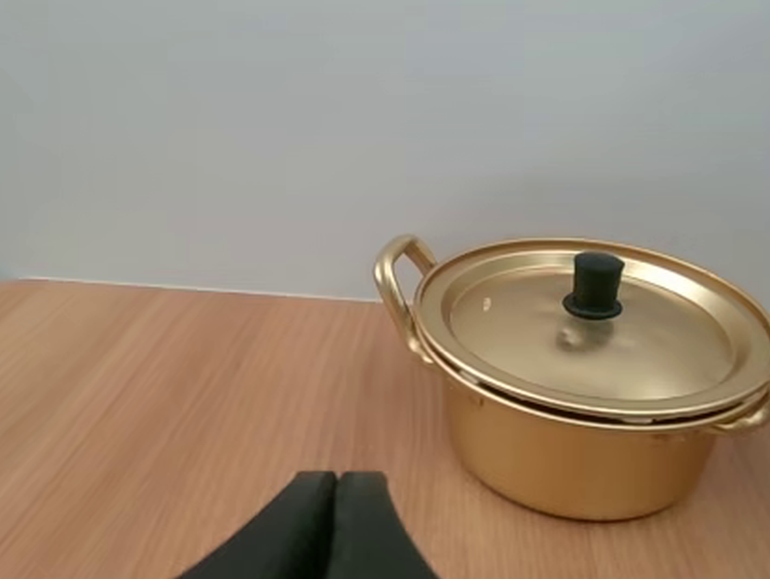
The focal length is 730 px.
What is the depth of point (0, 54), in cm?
44.1
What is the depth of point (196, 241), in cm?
49.6
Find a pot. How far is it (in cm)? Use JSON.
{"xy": [597, 363], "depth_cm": 30.2}
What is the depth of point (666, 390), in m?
0.29
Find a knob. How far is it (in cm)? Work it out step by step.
Location: (597, 270)
Edge pixels: (592, 319), (595, 252)
Apparent span = √((595 - 592)² + (319 - 252)²) = 67 px
True span ≈ 3.1 cm
Distance = focal length · true span / apparent span = 730 · 3.1 / 67 = 33.8 cm
